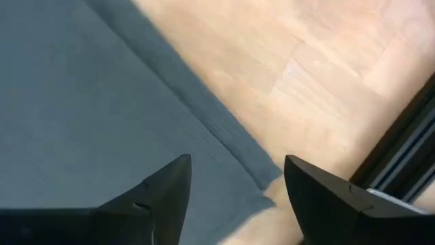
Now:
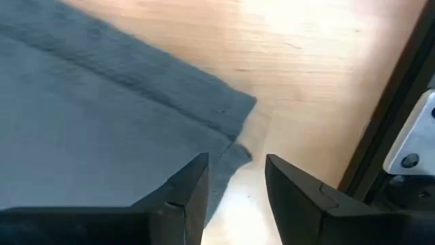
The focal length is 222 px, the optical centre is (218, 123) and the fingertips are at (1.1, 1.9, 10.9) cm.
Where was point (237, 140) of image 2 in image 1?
[265, 193]
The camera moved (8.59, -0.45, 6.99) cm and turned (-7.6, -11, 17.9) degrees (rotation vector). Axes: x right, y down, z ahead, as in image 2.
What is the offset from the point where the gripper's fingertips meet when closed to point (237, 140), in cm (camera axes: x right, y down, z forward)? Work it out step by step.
In image 1: (265, 193)
Lens distortion: small
Without the rotation = (265, 193) rotated by (7.6, 11, -17.9) degrees = (325, 141)
Parallax in x = 325 - 237 = 88 px
Pixels from centre = 325 - 218 = 107 px
Depth = (focal length * move right - pixels from centre * move ahead) / parallax = (222 * 8.59 - 107 * 6.99) / 88 = (1906.98 - 747.93) / 88 = 1159.05 / 88 = 13.2 cm
Right of the camera = (x - centre x) * depth / focal length = (237 - 218) * 13.2 / 222 = 1.1 cm
Down from the camera = (y - centre y) * depth / focal length = (140 - 123) * 13.2 / 222 = 1.0 cm
Offset = (right, down, depth) - fingertips = (1.1, 1.0, 13.2) - (1.1, 1.9, 10.9) = (0.0, -0.9, 2.3) cm
Between the fingers? no
